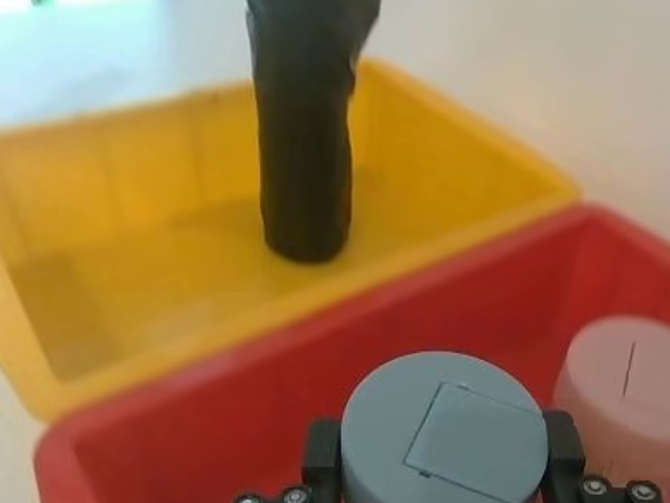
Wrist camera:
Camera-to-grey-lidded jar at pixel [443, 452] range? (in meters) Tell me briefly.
I'd say 0.152 metres.
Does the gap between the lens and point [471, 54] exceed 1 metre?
nope
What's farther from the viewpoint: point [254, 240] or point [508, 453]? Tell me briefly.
Farther: point [254, 240]
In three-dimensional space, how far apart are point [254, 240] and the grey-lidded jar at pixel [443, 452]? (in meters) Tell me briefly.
Somewhere around 0.295 metres.
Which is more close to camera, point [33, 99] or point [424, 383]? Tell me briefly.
Should be point [424, 383].
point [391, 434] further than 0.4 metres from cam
nope
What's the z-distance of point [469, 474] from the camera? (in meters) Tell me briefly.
0.148 metres, roughly.
